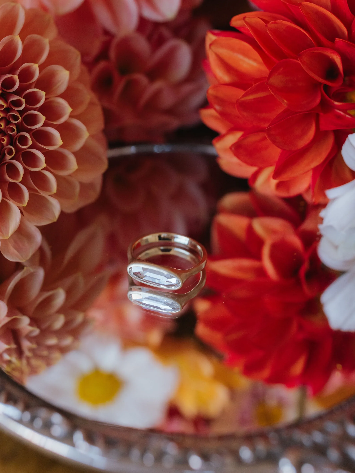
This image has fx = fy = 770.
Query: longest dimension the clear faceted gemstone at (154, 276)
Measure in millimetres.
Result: 14 millimetres
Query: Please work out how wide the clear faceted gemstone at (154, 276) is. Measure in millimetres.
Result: 5 millimetres
